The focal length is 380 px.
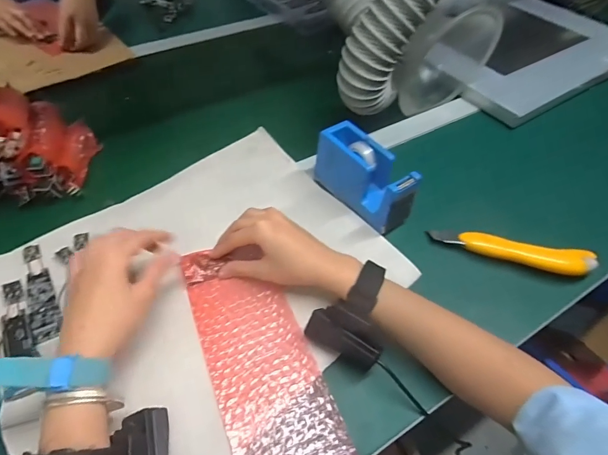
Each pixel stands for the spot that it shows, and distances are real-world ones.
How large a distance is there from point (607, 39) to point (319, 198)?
0.678m

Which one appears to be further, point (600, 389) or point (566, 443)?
point (600, 389)

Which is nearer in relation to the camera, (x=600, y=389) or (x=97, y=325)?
(x=97, y=325)

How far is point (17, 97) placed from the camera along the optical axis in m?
0.476

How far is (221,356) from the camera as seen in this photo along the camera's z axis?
356 millimetres

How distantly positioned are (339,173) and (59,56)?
1.996 ft

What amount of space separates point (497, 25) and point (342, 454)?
0.589m

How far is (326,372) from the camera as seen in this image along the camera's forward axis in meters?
0.359

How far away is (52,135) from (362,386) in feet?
1.549

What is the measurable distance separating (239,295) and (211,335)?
51 millimetres

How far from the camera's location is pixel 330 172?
1.574 ft

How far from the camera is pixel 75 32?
0.690 m

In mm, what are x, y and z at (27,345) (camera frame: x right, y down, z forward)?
(-257, 110, 349)

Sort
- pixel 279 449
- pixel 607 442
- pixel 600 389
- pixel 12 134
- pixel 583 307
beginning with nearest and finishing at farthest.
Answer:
pixel 607 442 < pixel 279 449 < pixel 12 134 < pixel 600 389 < pixel 583 307

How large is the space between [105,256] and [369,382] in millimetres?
264

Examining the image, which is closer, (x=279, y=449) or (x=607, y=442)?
(x=607, y=442)

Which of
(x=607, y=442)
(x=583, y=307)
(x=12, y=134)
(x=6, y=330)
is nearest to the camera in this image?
(x=607, y=442)

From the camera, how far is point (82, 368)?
0.886ft

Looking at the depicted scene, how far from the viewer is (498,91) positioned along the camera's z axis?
63.5 centimetres

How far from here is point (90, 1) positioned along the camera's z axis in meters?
0.720

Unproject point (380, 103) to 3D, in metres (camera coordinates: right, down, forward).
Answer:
(0.106, -0.172, 0.531)

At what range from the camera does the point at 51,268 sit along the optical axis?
40.7cm

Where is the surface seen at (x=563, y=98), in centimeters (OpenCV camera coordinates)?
(43.7, -21.8, 65.1)
